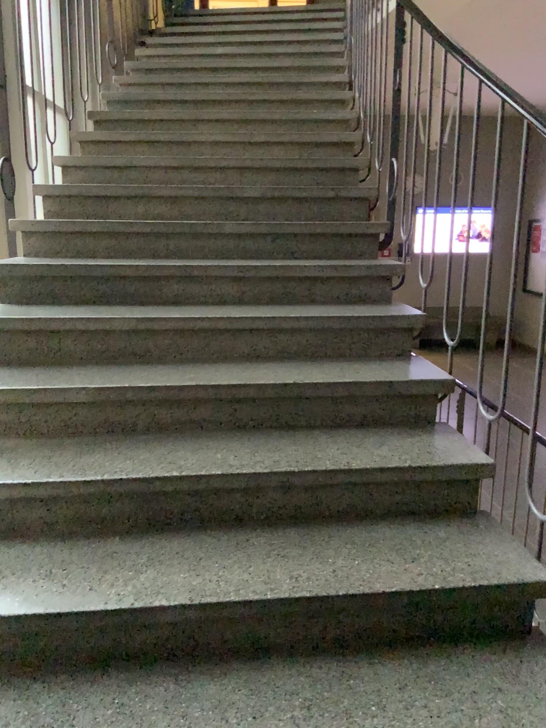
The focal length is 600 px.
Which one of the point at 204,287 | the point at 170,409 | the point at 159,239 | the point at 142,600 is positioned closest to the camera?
the point at 142,600

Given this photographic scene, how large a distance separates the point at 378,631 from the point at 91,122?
3.23 meters

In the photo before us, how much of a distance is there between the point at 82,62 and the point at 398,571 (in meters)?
3.40

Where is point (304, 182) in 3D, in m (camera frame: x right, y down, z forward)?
(0.16, -0.86, 2.99)

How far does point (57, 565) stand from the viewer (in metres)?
1.39

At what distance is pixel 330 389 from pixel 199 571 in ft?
2.34

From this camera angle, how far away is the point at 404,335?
7.11ft

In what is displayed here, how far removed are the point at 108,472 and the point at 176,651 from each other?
1.54 ft

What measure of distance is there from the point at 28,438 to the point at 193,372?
0.52m

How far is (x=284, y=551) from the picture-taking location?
1.46 metres

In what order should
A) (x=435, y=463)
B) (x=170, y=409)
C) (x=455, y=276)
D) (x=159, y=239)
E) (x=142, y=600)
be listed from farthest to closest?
(x=159, y=239), (x=455, y=276), (x=170, y=409), (x=435, y=463), (x=142, y=600)

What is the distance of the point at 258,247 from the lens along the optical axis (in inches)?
102

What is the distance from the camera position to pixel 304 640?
1341 mm

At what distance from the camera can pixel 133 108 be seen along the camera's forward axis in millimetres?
3787

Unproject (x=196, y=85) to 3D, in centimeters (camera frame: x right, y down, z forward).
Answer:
(-52, -186, 415)

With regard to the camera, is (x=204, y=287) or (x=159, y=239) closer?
(x=204, y=287)

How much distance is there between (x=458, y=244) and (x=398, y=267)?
0.47 metres

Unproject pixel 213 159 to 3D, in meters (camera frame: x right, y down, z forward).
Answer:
(-0.31, -1.04, 3.19)

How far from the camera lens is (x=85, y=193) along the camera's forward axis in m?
2.81

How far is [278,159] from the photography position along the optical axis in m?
3.18

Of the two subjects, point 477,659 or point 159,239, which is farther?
point 159,239

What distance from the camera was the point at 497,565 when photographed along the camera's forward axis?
139 cm

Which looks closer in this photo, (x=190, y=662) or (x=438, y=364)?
(x=190, y=662)
